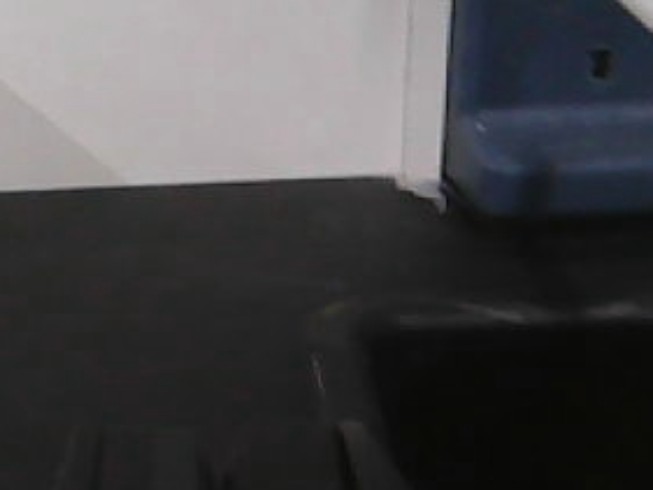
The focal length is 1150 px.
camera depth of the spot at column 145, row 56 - 77.7 cm
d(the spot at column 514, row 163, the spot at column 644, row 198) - 8.1 cm
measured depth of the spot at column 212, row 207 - 77.8 cm
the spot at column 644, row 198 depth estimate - 72.8 cm
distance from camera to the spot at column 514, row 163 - 72.1 cm
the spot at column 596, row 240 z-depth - 72.5 cm
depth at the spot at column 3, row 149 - 79.6 cm
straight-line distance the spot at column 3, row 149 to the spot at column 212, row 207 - 15.7 cm
